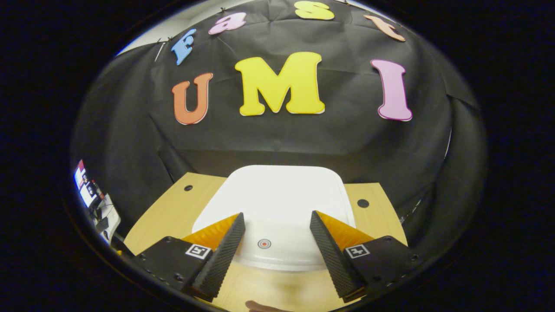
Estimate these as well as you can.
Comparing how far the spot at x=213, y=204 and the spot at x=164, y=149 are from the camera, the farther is the spot at x=164, y=149.
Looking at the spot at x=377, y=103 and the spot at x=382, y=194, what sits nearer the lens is the spot at x=377, y=103.
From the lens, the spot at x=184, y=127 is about 0.622 metres away.
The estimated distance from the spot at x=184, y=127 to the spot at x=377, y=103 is 0.926 metres.
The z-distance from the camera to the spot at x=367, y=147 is 0.489 metres.
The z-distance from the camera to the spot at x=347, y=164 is 0.562 metres.
